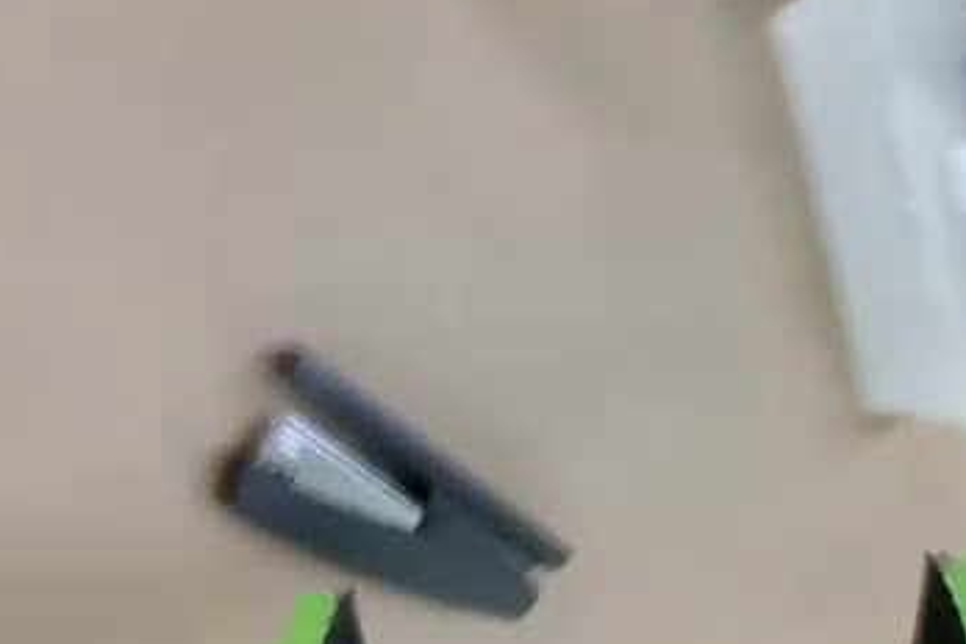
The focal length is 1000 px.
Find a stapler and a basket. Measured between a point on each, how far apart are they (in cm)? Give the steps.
Stapler: at (384, 501), depth: about 31.8 cm
Basket: at (878, 215), depth: about 42.0 cm
Offset across the image: about 22.0 cm
Depth offset = 42.0 - 31.8 = 10.2 cm
Distance = sqrt(offset across the image^2 + depth offset^2) = sqrt(22.0^2 + 10.2^2) = 24.2 cm
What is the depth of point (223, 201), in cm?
32.1
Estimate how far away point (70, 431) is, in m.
0.293
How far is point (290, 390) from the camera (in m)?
0.330
